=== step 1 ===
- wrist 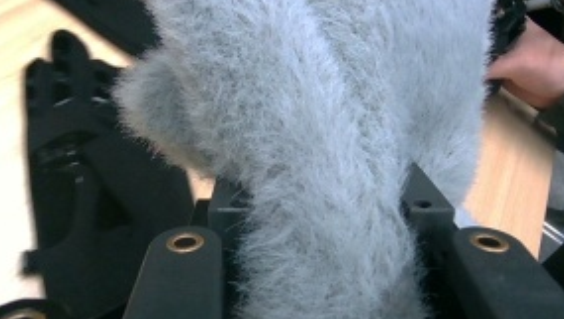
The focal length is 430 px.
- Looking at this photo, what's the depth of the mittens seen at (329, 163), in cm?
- Approximately 8.6 centimeters
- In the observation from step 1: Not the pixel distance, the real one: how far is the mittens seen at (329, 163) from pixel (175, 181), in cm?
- Approximately 20.9 centimeters
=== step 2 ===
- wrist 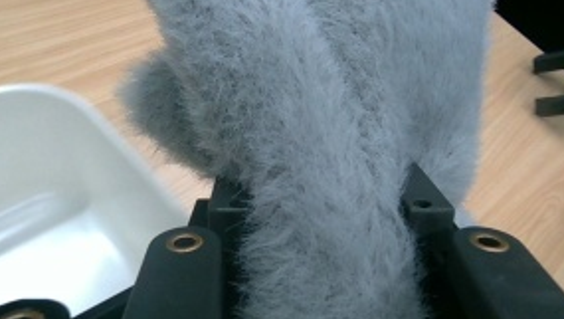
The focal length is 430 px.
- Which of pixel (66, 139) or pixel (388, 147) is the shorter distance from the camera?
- Pixel (388, 147)
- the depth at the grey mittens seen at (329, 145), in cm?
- Approximately 8.6 centimeters
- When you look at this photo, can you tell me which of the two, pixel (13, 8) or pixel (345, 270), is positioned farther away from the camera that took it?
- Pixel (13, 8)
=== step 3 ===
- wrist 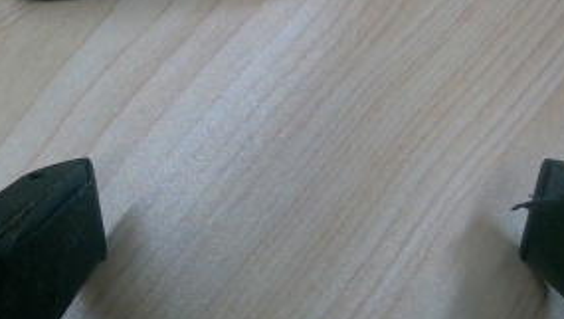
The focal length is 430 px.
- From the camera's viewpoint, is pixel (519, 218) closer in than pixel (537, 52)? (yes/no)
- Yes
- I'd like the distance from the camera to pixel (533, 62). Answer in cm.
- Approximately 11.8 centimeters
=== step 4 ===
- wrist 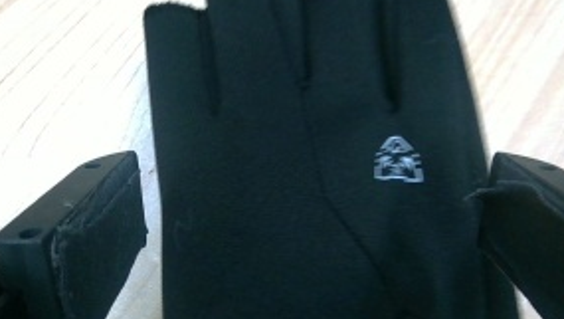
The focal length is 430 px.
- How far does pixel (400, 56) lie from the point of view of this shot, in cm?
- Approximately 15.7 centimeters
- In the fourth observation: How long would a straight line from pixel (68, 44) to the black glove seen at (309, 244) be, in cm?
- Approximately 11.1 centimeters
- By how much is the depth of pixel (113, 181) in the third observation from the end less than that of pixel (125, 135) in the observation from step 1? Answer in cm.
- 4.0 centimeters
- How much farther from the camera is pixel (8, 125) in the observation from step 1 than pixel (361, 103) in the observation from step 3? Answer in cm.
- 16.6 centimeters
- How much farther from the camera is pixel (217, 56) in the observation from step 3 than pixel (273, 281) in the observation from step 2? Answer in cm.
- 3.7 centimeters
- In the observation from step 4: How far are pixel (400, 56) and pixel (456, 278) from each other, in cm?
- Approximately 8.1 centimeters
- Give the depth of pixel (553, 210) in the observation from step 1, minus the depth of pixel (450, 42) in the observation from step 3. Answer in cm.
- 118.0 centimeters
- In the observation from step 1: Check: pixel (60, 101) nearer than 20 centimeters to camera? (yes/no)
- No
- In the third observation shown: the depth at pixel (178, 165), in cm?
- Approximately 10.3 centimeters
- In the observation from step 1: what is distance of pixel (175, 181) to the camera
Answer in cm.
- Approximately 27.9 centimeters
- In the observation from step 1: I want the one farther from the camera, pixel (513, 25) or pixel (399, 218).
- Pixel (513, 25)
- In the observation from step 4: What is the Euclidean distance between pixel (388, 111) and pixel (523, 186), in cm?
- Approximately 6.6 centimeters
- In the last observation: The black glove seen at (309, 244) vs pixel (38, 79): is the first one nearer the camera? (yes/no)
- Yes
